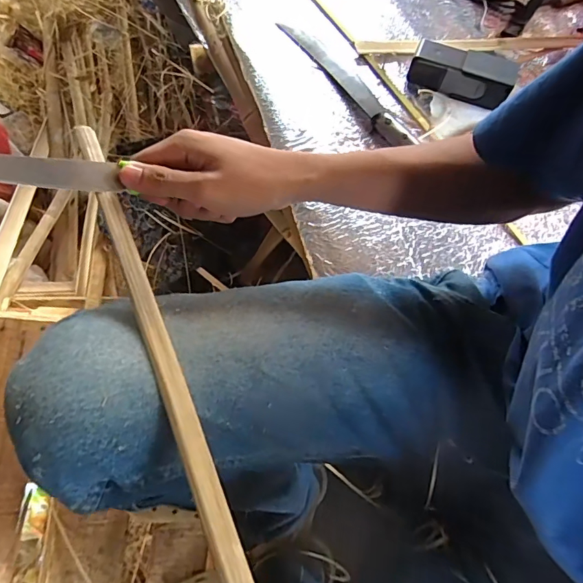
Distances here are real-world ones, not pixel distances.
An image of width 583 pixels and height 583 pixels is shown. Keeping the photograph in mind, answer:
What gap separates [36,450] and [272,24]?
723 millimetres

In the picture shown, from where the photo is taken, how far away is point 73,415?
239 millimetres

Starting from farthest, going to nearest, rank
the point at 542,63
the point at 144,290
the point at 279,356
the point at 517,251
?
the point at 542,63 > the point at 517,251 > the point at 279,356 > the point at 144,290

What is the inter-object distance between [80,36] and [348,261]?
120.8cm

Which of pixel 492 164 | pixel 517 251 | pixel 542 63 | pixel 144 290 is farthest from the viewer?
pixel 542 63

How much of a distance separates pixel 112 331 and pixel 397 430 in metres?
0.222

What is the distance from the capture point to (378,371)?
1.120 feet

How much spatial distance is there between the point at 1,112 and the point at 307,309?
1178 millimetres

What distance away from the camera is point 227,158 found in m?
0.277

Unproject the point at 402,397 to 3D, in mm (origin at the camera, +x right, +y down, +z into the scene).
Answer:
(84, 75, 352)

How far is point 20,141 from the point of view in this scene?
3.507 ft

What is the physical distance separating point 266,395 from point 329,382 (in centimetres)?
5.0

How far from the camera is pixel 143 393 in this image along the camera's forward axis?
0.830 feet

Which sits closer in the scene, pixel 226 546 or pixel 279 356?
pixel 226 546

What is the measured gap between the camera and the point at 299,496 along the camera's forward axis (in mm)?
509

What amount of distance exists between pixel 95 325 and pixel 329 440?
0.601 feet

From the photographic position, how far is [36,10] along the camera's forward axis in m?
1.189

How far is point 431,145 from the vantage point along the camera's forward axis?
1.122ft

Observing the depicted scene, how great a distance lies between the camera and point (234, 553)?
241 millimetres

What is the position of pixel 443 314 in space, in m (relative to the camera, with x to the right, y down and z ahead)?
(0.131, 0.015, 0.388)

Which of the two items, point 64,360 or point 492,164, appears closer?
point 64,360

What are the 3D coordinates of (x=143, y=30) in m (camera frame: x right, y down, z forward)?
(-0.465, -0.818, 1.213)

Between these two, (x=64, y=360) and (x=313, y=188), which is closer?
(x=64, y=360)
